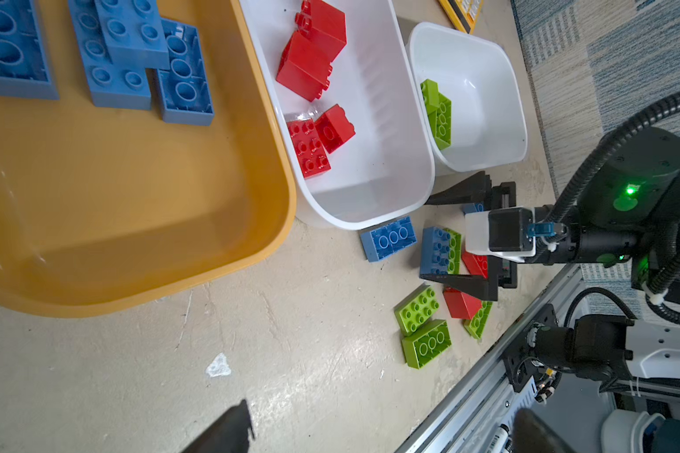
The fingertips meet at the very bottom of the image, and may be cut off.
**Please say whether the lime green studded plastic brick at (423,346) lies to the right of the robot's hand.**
Yep.

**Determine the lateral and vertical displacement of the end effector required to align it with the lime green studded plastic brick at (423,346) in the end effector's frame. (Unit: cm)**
Right 5.3 cm and down 16.2 cm.

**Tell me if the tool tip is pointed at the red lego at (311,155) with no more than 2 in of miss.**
Nope.

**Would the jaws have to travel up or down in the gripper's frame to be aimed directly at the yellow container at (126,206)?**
Up.

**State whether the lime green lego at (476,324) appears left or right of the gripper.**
Right.

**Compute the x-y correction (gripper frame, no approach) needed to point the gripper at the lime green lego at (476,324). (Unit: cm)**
Right 14.3 cm and down 19.1 cm.

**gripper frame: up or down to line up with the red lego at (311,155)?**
Up.

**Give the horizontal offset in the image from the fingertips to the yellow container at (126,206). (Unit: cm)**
Left 17.5 cm.

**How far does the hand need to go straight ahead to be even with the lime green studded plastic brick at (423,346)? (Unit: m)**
About 0.210 m.

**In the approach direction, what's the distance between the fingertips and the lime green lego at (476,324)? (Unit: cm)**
About 28.4 cm.

